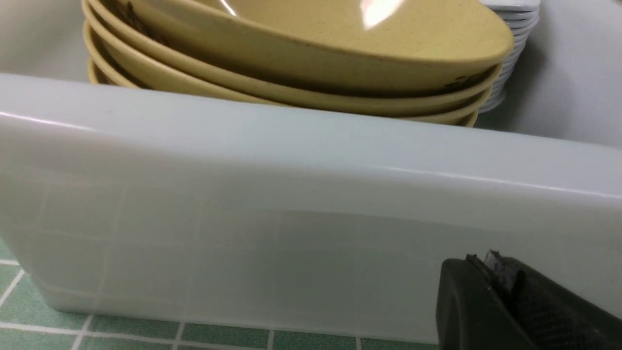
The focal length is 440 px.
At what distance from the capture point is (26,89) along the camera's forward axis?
0.12 metres

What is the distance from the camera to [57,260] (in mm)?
182

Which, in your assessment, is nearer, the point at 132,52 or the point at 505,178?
the point at 505,178

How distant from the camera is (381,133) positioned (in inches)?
5.07

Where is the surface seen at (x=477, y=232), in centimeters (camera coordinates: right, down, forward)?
(5.2, 1.6, 13.8)

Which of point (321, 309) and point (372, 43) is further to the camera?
point (372, 43)

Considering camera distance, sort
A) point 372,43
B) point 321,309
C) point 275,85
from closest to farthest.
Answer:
1. point 275,85
2. point 321,309
3. point 372,43

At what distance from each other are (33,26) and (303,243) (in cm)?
19.8

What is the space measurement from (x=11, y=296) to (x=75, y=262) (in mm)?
74

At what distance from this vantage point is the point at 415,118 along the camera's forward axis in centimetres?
17.7

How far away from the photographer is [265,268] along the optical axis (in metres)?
0.18

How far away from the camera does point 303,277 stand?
0.18m

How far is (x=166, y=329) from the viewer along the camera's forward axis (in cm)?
22.2

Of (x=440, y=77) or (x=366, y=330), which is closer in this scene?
(x=440, y=77)

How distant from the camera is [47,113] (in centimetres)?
11.7

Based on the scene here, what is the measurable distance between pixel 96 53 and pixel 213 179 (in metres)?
0.09

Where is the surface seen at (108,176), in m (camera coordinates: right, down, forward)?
(-0.057, -0.001, 0.124)

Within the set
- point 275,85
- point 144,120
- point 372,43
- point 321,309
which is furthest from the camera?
point 372,43

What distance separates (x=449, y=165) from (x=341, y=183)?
0.03m

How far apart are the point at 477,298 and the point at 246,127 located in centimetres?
7.3

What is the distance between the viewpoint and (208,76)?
0.16m

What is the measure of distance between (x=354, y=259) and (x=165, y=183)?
7.8 centimetres

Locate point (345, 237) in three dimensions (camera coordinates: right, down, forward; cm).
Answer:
(1.2, 2.0, 15.6)
